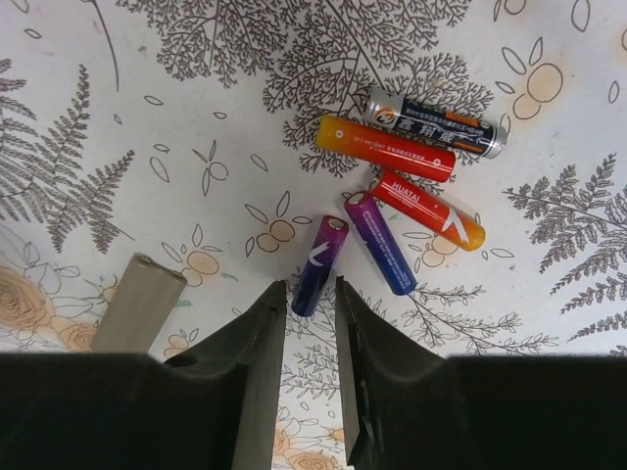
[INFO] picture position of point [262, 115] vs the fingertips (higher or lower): higher
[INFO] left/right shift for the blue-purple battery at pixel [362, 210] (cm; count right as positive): +1.8
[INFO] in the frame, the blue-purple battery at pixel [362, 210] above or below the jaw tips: above
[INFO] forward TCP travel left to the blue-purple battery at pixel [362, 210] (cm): 0.8
